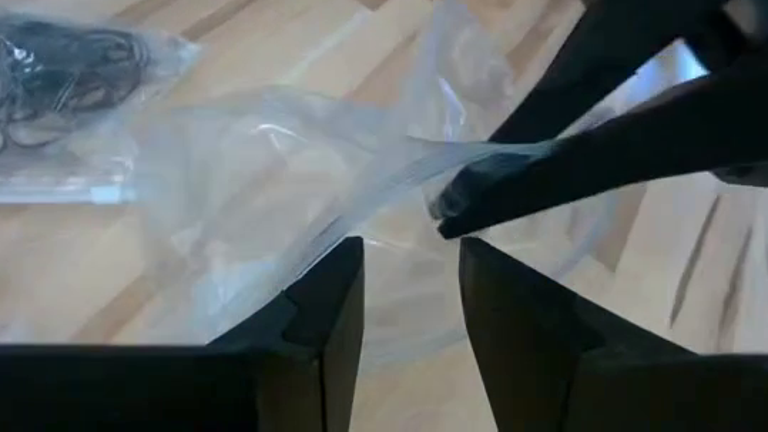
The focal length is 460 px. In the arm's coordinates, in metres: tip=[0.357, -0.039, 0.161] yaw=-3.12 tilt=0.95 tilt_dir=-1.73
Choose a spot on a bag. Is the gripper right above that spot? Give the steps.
Bag: at (19, 99)
Spot straight below the gripper: (303, 382)
Error right in the image: about -0.183 m
Error up in the image: about 0.148 m
Image right, in the arm's axes = (cos(yaw), sin(yaw)) = (cos(-3.12), sin(-3.12)) = (-1.000, -0.022)
Image up, in the arm's axes = (-sin(yaw), cos(yaw)) = (0.022, -1.000)
Move = error right * image right + error up * image up = -0.183 * (-1.000, -0.022) + 0.148 * (0.022, -1.000) = (0.186, -0.144) m
Target = tip + move = (0.357, -0.039) + (0.186, -0.144) = (0.543, -0.183) m
Length of the move = sqrt(0.186^2 + (-0.144)^2) = 0.235 m
Lined up (within 0.02 m)? 0.235 >= 0.02, so no
